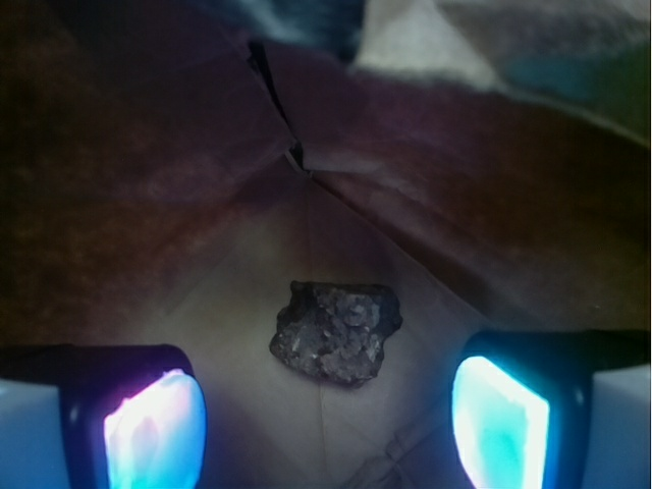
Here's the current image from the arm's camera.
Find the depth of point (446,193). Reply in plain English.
About 0.103 m.
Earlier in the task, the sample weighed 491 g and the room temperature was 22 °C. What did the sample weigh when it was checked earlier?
The sample weighed 491 g.
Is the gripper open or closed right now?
The gripper is open.
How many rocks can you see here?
There is one rock.
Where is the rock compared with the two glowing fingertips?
between and beyond them
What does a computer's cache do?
A cache keeps often-used data close at hand so the computer can get to it faster.
